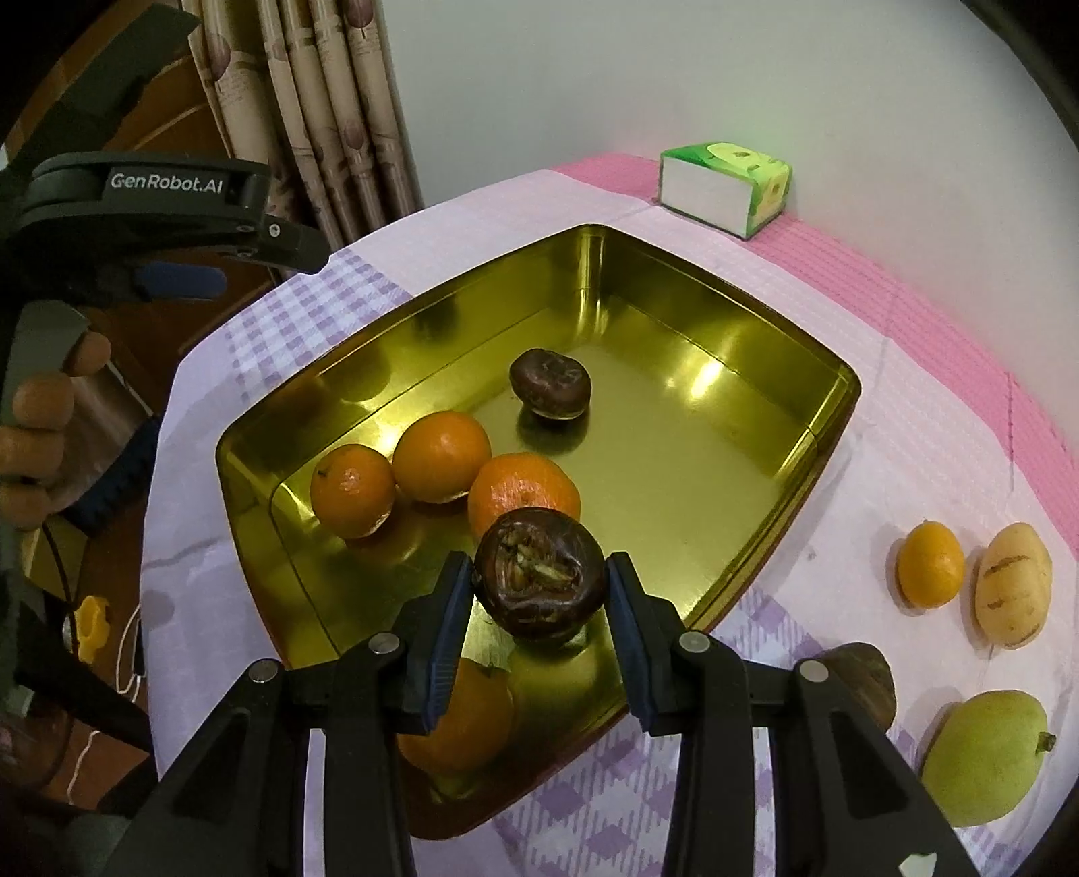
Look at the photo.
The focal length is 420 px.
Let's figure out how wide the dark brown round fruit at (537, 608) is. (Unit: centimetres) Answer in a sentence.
To grasp the dark brown round fruit at (537, 608), the gripper must open about 3.7 centimetres.

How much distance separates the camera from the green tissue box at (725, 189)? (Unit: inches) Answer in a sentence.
The distance from the camera to the green tissue box at (725, 189) is 10.8 inches.

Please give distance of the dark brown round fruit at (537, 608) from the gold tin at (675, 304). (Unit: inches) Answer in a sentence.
Between the dark brown round fruit at (537, 608) and the gold tin at (675, 304), the distance is 7.2 inches.

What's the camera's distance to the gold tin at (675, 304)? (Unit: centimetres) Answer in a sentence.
From where the picture was taken, the gold tin at (675, 304) is about 21.0 centimetres away.

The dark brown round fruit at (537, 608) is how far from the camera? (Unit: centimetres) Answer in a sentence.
The dark brown round fruit at (537, 608) has a depth from the camera of 9.9 centimetres.

